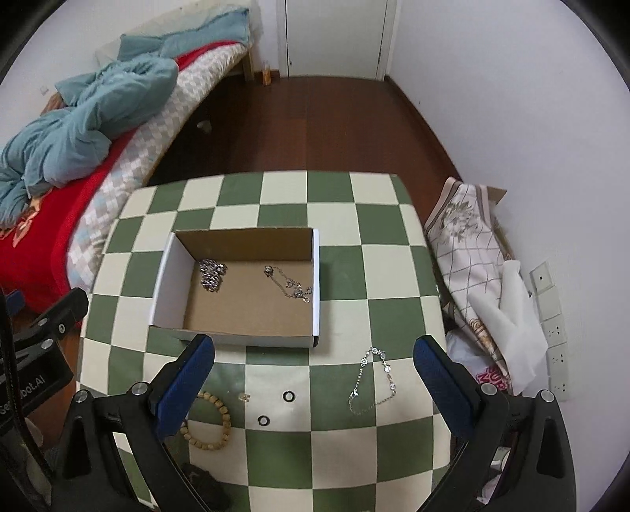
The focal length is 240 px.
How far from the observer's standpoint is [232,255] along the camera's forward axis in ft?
1.01

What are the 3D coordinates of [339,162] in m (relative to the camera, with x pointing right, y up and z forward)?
(0.123, 0.502, 1.082)

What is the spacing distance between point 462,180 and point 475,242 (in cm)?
52.4

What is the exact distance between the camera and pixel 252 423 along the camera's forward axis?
23.1 centimetres

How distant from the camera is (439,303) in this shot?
0.30 meters

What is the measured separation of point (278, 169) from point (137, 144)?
670 mm

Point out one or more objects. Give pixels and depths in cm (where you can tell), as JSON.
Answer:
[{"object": "thin silver chain", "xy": [289, 284]}, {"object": "open cardboard box", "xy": [315, 284], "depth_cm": 23.5}, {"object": "silver bracelet", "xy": [372, 380]}, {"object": "wooden bead bracelet", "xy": [210, 423]}, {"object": "bunched silver chain", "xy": [212, 273]}]

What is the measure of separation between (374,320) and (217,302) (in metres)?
0.20

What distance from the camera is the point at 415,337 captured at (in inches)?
11.07

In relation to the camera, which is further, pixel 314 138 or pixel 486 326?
pixel 314 138

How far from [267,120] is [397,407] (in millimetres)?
1517

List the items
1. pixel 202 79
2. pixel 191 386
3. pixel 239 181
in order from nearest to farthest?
pixel 191 386
pixel 239 181
pixel 202 79

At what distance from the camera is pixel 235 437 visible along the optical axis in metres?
0.22

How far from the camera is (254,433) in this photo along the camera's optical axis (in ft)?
0.74

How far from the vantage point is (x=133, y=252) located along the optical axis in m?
0.33

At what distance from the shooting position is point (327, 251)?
1.097 feet

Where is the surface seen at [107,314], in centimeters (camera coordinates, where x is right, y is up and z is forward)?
(-32.9, -7.4, 27.9)

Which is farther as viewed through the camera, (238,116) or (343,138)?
(238,116)
